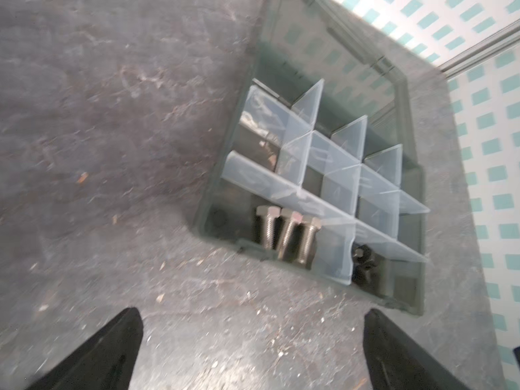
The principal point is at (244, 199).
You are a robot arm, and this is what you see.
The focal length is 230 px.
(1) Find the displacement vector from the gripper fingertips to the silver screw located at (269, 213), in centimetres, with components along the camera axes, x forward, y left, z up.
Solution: 13.3, -2.0, 3.3
